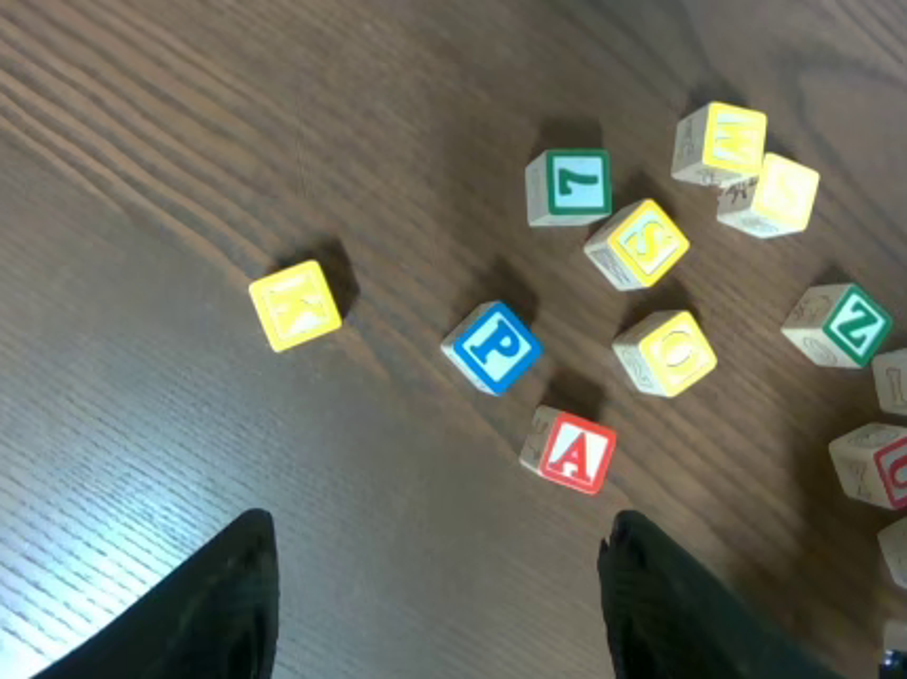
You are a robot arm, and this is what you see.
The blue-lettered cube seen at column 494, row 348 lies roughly 0.202 meters from the fingertips.
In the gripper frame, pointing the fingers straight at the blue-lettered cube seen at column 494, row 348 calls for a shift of 0.026 meters to the right and 0.073 meters down.
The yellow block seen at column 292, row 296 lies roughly 0.199 meters from the fingertips.
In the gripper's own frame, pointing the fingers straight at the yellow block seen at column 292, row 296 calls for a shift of 0.058 meters to the left and 0.047 meters down.
